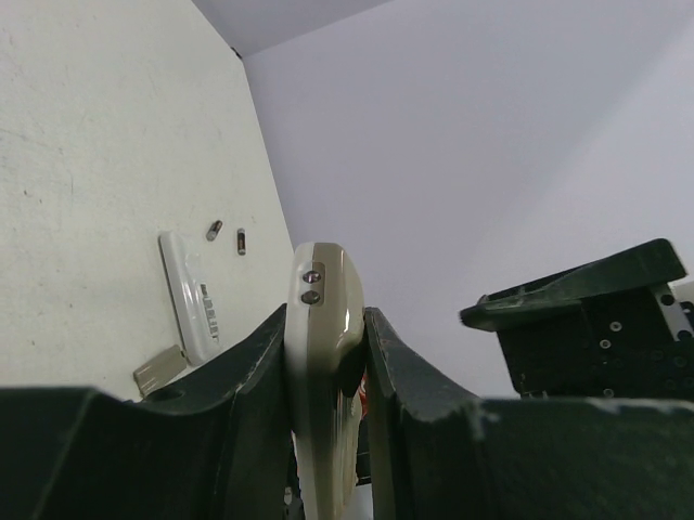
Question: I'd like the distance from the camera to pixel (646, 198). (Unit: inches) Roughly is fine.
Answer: about 31 inches

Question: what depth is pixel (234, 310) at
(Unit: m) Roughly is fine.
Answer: about 0.53 meters

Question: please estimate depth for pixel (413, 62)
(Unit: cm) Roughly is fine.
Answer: about 88 centimeters

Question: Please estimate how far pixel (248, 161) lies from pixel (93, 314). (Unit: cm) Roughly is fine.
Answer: about 49 centimeters

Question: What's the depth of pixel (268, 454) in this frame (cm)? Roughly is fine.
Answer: about 9 centimeters

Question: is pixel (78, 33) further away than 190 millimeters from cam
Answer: yes

